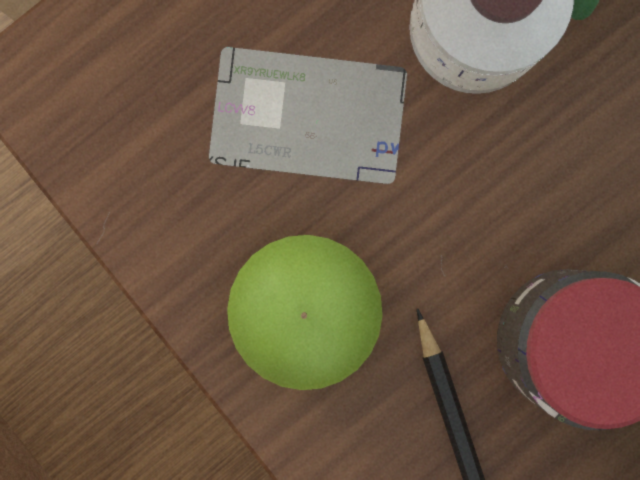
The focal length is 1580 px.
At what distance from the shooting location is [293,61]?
2.376 ft

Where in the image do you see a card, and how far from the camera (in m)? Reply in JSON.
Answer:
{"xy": [307, 115], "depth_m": 0.724}

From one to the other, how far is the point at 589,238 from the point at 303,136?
0.14 meters

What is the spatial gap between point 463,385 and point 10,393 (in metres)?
0.95

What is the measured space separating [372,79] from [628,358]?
0.19 meters

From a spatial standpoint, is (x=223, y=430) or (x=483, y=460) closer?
(x=483, y=460)

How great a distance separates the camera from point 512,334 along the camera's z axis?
26.12 inches

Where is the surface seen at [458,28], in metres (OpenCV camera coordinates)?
(0.055, -0.084, 0.625)

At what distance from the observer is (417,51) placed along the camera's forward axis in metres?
0.71

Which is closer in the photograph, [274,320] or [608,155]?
[274,320]

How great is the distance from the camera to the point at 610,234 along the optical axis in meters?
0.72

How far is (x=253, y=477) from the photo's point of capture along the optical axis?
1594 mm

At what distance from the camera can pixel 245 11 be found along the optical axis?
0.72m

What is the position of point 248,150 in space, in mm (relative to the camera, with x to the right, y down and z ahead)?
(-33, -41, 724)

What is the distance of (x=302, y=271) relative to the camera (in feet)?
2.18

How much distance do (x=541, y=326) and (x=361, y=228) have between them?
13.0 centimetres

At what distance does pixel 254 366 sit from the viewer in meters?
0.68

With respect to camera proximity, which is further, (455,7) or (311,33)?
(311,33)
